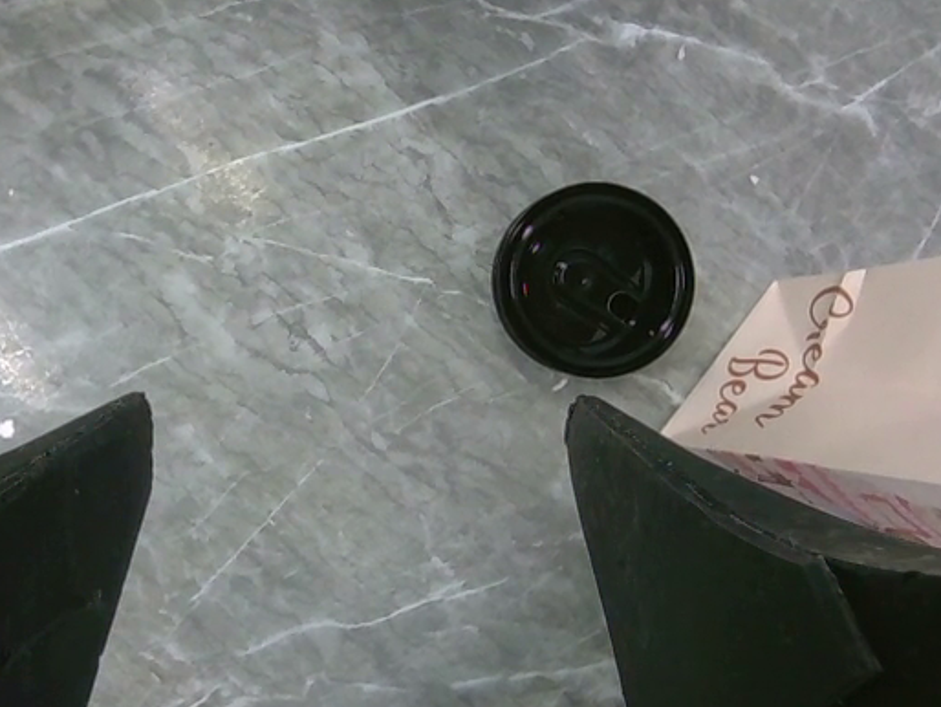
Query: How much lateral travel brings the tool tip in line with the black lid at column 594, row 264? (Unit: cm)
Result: 10.4 cm right.
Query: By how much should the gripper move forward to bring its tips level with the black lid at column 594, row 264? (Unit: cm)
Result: 16.3 cm.
